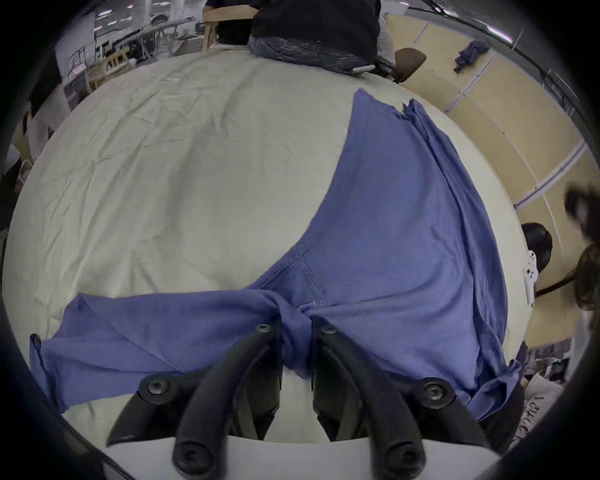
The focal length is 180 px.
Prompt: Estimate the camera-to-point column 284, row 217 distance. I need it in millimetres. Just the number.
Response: 124

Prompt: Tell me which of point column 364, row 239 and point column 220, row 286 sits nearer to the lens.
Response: point column 220, row 286

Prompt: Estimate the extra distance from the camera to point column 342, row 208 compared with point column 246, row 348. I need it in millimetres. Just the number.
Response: 66

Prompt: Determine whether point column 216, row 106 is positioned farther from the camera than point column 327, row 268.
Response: Yes

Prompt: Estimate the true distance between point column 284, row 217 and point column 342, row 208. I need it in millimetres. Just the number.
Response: 46

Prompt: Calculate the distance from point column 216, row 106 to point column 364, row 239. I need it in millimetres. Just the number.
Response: 226

